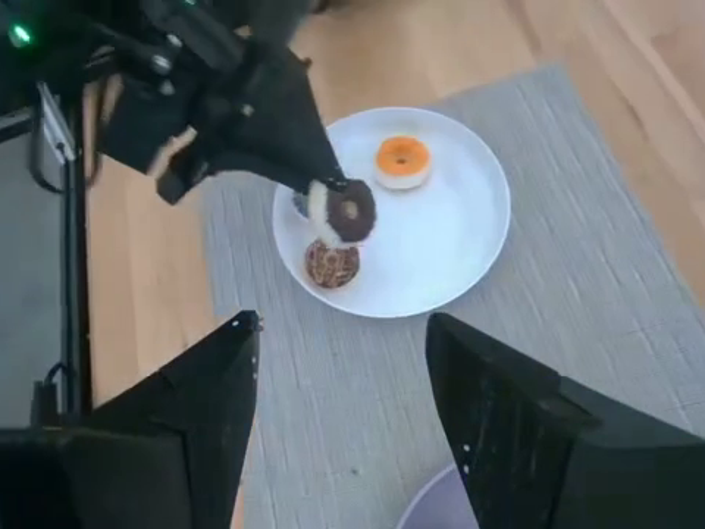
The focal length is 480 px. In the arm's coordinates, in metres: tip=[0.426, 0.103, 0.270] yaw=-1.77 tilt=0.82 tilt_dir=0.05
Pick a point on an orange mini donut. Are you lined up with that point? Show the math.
Orange mini donut: at (403, 159)
Spot straight below the gripper: (413, 444)
Gap right in the picture ≈ 0.015 m (as if seen from straight overhead; perspective puts the point's pixel left of the landing spot)
Gap up in the picture ≈ 0.229 m
Picture right, in the arm's axes = (cos(yaw), sin(yaw)) = (cos(-1.77), sin(-1.77)) = (-0.198, -0.980)
Picture up, in the arm's axes = (-sin(yaw), cos(yaw)) = (0.980, -0.198)
Move = gap right · picture right + gap up · picture up = 0.015 · (-0.198, -0.980) + 0.229 · (0.980, -0.198) = (0.221, -0.060) m
Goal = tip + move = (0.426, 0.103) + (0.221, -0.060) = (0.647, 0.043) m
Length of the move = √(0.221² + (-0.060)²) = 0.229 m
Lined up (within 0.02 m)? 0.229 ≥ 0.02, so no
